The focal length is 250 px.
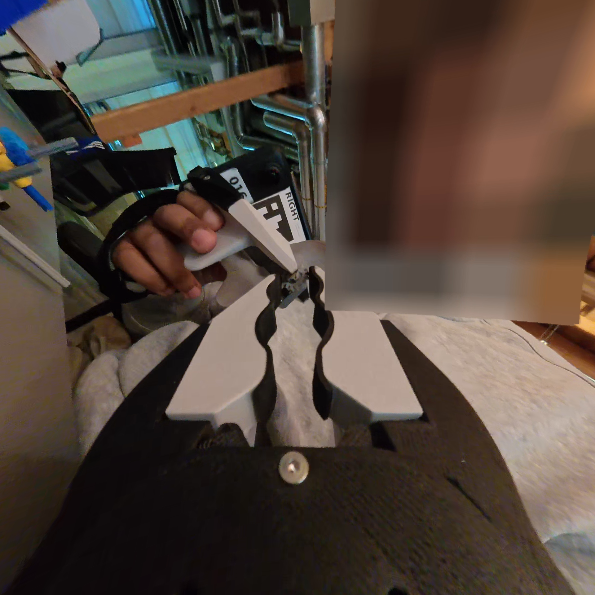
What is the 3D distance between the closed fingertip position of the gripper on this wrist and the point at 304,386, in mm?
93

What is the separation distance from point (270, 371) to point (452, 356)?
199 millimetres

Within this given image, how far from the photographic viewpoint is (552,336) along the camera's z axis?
87.32 inches

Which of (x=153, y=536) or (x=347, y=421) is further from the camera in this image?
(x=347, y=421)

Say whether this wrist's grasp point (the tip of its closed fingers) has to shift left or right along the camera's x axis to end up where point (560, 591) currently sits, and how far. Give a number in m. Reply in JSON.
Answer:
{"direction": "right", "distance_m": 0.041}

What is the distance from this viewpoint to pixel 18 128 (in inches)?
12.12

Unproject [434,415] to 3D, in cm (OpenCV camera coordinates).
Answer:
(3.5, 3.0, 6.4)

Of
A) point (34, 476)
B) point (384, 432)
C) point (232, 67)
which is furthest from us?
point (232, 67)

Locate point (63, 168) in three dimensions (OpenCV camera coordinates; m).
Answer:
(-1.151, -0.635, 1.226)

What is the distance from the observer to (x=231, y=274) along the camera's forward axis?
0.205m

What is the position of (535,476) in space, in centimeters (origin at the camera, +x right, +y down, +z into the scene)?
(14.8, 11.1, 15.5)

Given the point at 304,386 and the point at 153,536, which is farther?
the point at 304,386

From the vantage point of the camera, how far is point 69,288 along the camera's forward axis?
0.268 metres

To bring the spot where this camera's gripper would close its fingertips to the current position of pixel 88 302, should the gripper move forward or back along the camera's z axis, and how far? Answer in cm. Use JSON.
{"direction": "forward", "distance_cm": 24.4}

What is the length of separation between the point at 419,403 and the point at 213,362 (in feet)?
0.198

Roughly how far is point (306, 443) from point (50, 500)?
0.126m

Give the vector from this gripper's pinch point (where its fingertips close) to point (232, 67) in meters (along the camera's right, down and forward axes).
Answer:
(-0.836, -2.943, 3.060)

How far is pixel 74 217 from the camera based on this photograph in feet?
9.415

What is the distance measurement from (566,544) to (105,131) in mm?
3034

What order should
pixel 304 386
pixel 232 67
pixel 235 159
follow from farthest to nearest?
pixel 232 67 → pixel 235 159 → pixel 304 386

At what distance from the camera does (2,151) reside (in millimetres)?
130

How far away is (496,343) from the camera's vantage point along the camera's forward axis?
0.229 meters

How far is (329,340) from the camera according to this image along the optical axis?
8.7 centimetres

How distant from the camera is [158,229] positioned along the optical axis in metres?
0.190

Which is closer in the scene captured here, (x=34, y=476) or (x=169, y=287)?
(x=34, y=476)

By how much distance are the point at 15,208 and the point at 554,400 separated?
41.8cm
